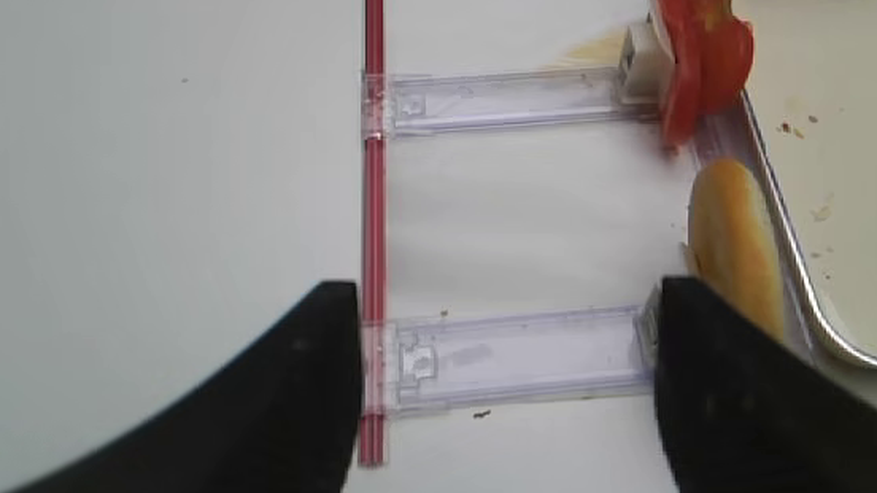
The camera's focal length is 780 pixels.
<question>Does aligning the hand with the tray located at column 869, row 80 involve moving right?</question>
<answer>Yes.</answer>
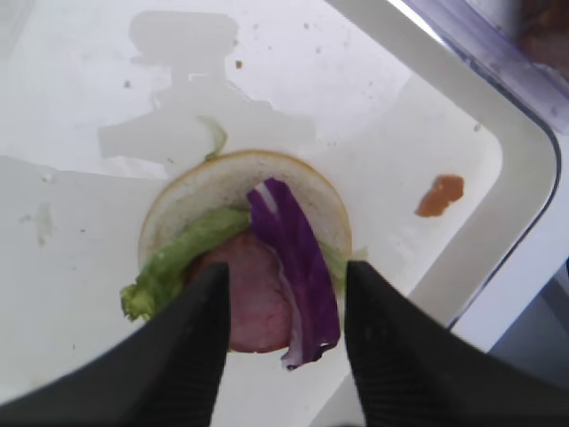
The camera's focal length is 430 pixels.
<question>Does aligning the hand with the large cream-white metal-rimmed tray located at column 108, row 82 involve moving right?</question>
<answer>No.</answer>
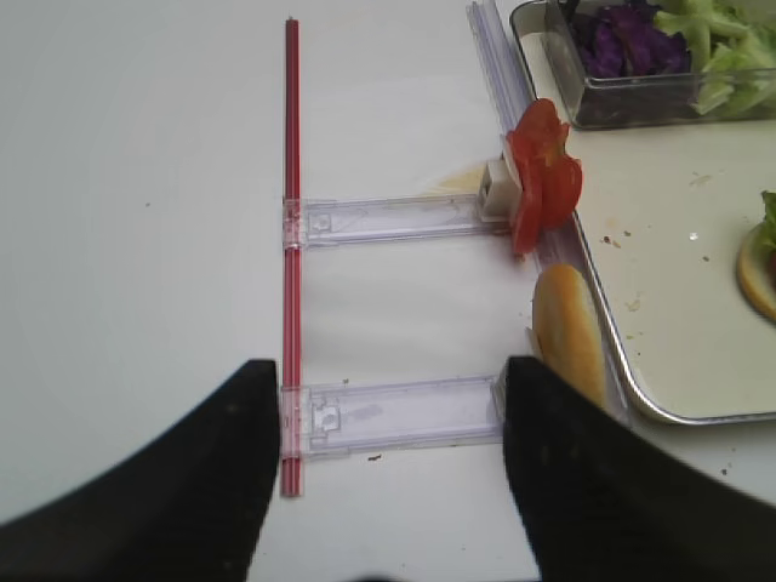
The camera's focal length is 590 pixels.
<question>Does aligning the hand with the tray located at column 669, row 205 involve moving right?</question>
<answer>Yes.</answer>
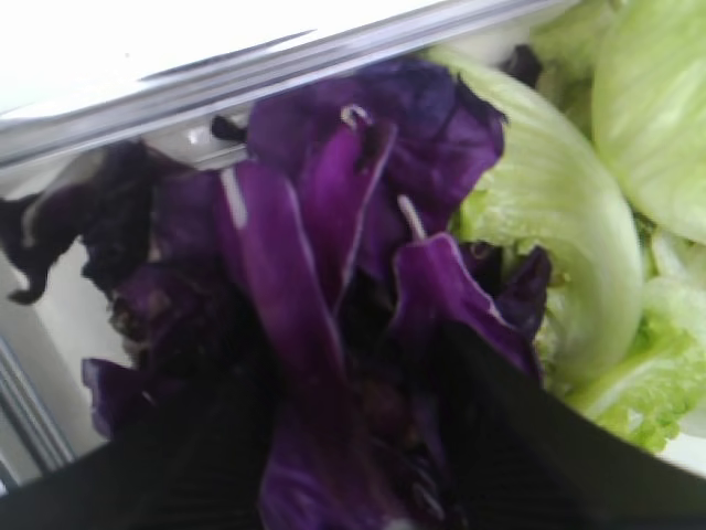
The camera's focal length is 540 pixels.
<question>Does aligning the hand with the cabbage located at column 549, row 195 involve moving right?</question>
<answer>Yes.</answer>
